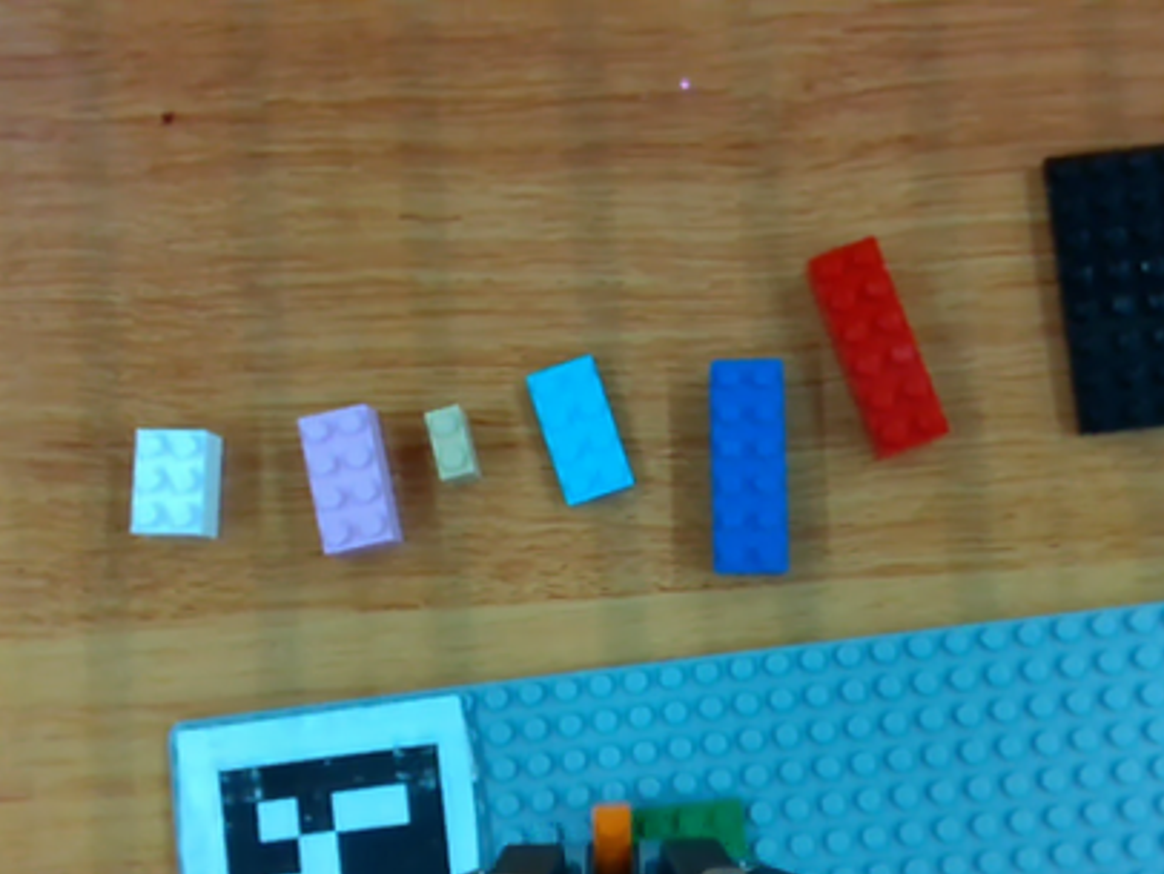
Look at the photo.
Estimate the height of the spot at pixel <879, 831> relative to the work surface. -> roughly 0.0 cm
